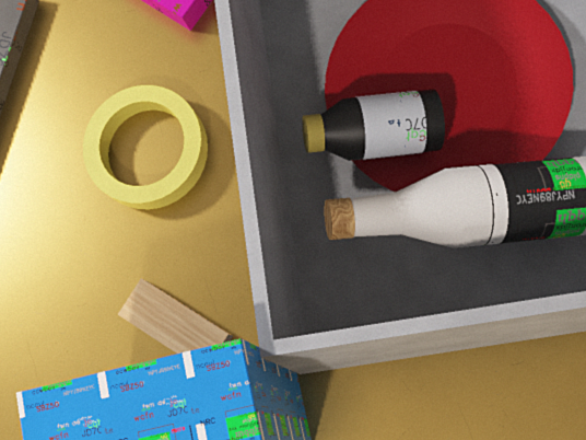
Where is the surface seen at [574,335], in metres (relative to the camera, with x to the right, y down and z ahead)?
(0.221, 0.091, 0.782)

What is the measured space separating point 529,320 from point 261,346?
176 millimetres

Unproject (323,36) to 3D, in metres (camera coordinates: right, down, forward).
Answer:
(0.026, -0.160, 0.867)

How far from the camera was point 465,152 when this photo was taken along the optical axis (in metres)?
0.820

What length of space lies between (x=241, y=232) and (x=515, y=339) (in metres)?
0.242

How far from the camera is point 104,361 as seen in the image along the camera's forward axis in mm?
839

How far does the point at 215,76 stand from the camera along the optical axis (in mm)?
879

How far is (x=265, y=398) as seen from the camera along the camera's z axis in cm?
63.8

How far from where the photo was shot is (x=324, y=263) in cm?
82.4

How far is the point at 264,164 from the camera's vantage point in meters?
0.741

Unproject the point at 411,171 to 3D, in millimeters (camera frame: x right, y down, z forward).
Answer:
(97, -40, 817)

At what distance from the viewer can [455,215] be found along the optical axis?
72.1 cm

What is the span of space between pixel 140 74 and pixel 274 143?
0.155 m

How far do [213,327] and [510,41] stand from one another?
0.343 metres

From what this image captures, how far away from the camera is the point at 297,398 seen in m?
0.780

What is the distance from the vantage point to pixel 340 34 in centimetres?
84.8

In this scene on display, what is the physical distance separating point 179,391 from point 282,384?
0.433 ft
